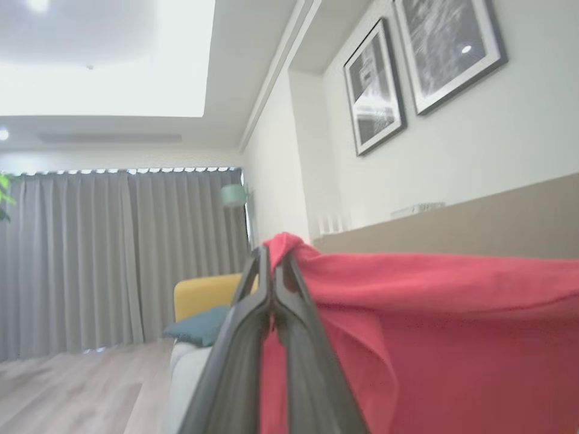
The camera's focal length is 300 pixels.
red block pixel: not in frame
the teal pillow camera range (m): 1.6
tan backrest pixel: x=516, y=217
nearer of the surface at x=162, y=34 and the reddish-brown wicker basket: no reddish-brown wicker basket visible
